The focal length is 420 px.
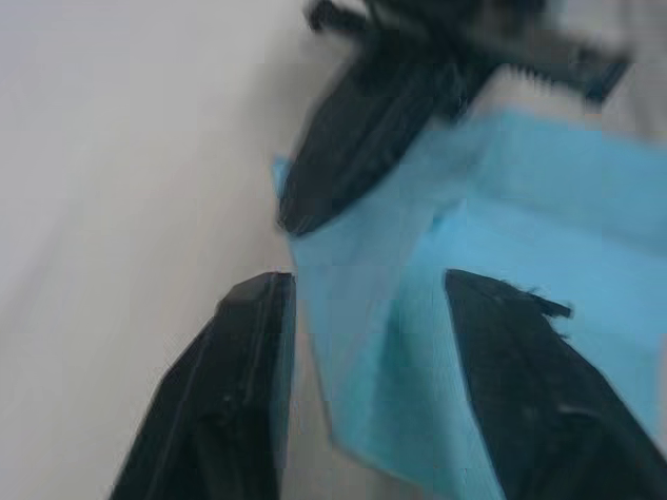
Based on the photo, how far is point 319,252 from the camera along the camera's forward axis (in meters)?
0.135

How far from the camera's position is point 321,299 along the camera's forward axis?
12.3 centimetres

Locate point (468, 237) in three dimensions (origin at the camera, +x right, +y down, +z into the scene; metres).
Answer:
(0.043, -0.004, 0.132)

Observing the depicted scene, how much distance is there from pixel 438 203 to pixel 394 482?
3.37 inches

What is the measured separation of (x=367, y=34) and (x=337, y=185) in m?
0.055

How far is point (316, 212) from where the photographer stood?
0.412 feet

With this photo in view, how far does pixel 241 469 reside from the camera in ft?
0.199

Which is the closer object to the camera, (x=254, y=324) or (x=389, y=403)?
(x=254, y=324)

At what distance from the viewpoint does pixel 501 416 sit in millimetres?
70

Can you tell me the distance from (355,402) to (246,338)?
0.166ft

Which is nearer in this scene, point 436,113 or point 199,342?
point 199,342

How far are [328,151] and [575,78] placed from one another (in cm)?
7.1

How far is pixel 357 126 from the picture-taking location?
0.129 metres

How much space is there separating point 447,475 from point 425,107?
0.338ft

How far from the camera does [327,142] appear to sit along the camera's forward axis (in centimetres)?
13.1

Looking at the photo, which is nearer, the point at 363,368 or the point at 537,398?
the point at 537,398

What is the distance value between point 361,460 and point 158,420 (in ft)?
0.202

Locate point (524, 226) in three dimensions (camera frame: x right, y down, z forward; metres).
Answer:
(0.062, -0.008, 0.134)

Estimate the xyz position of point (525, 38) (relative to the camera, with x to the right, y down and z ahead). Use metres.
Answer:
(0.053, -0.058, 0.112)

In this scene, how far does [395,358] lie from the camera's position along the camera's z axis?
0.108 m

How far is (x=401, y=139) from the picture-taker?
12.9cm
